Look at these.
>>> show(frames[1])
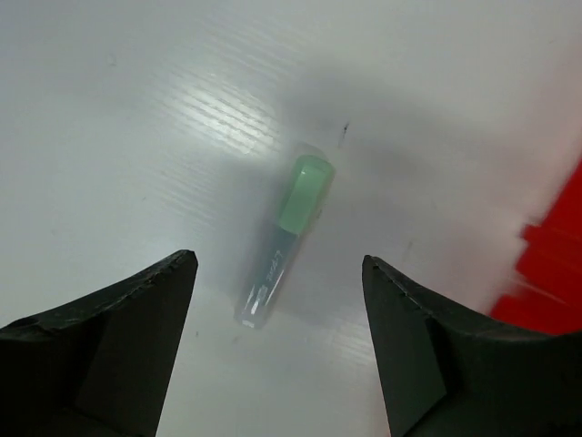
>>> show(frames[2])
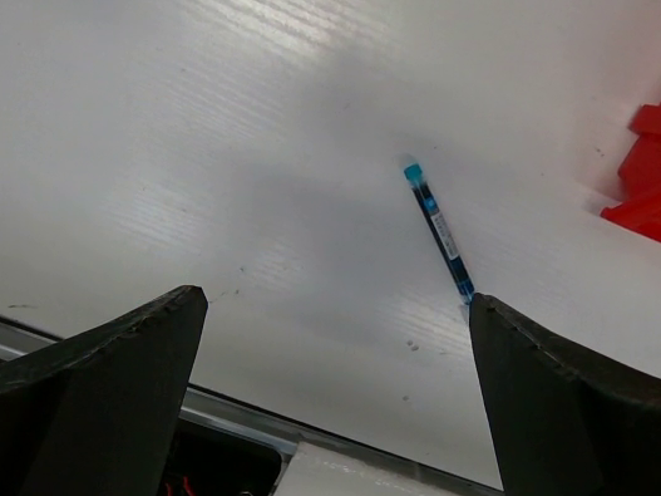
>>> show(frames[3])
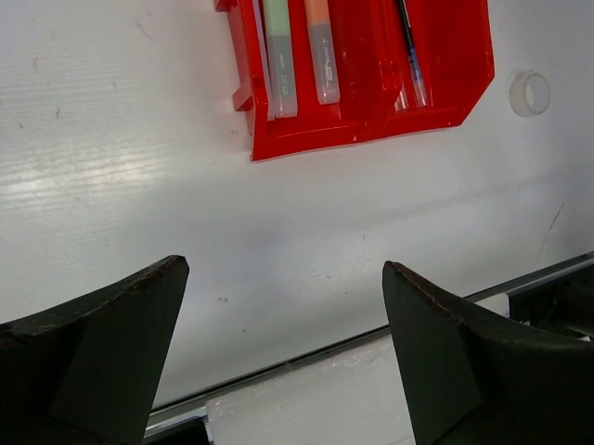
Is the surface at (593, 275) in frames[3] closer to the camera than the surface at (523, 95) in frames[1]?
No
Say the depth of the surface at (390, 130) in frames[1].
22.5 cm
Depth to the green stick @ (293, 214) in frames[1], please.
22.8 cm
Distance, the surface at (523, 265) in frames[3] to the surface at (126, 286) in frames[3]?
53.8 cm
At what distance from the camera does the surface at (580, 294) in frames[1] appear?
18.1 cm
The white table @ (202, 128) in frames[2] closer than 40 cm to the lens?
Yes
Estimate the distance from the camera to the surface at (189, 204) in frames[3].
33.5 cm
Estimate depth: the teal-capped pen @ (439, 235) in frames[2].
28.5 cm
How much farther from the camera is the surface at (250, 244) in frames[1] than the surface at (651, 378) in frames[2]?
16.2 cm
